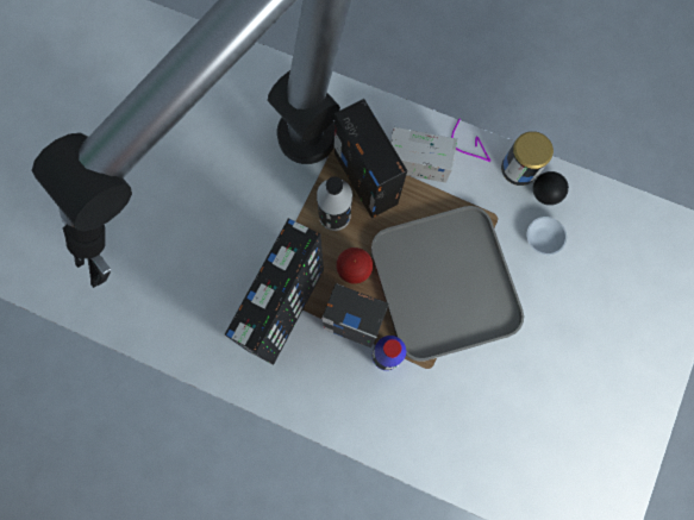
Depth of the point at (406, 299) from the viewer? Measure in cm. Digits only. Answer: 138
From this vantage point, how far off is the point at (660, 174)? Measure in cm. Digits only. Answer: 227
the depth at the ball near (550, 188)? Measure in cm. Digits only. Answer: 137
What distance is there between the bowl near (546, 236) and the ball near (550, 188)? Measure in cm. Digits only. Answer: 10
